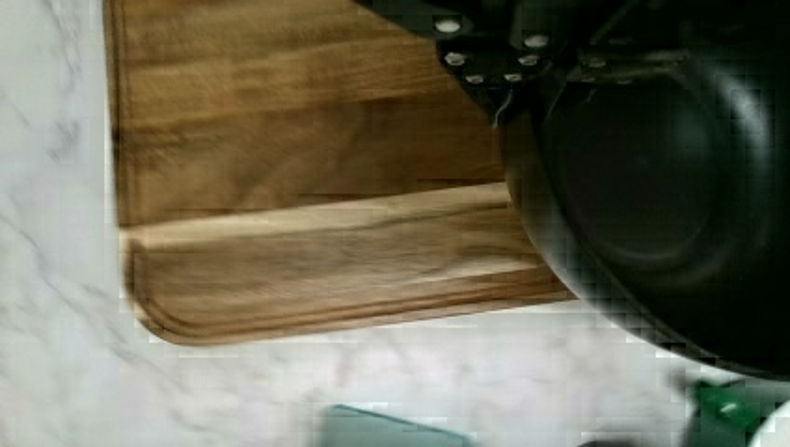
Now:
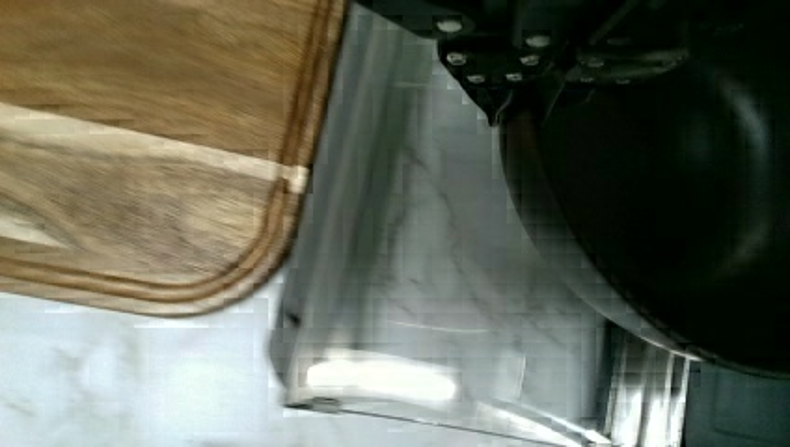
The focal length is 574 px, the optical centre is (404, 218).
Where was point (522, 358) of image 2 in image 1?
out of view
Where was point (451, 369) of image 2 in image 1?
out of view
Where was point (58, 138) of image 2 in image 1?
[503, 198]
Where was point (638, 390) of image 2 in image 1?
out of view
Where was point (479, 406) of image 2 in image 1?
out of view
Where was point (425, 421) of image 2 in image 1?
out of view
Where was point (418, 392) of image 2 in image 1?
out of view
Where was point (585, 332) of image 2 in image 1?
out of view
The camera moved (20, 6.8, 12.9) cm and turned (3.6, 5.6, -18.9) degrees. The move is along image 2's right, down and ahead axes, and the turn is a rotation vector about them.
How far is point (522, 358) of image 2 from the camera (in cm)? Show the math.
Match in image 1: out of view, so can't triangulate
Depth ≈ 31.8 cm
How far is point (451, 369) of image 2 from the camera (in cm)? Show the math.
Match in image 1: out of view, so can't triangulate
Depth ≈ 31.1 cm
